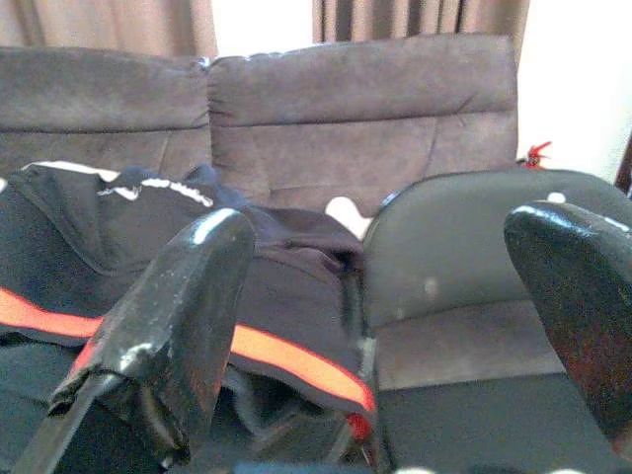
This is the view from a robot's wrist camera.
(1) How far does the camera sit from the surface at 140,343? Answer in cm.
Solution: 5.7
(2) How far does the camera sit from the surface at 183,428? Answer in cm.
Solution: 6.5
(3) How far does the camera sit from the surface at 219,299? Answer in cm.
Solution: 7.6
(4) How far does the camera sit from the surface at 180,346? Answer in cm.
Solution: 6.2
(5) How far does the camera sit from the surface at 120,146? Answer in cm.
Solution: 99.6
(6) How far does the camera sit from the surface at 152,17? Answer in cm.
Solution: 118.4
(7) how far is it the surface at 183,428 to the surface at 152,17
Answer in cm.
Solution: 138.7
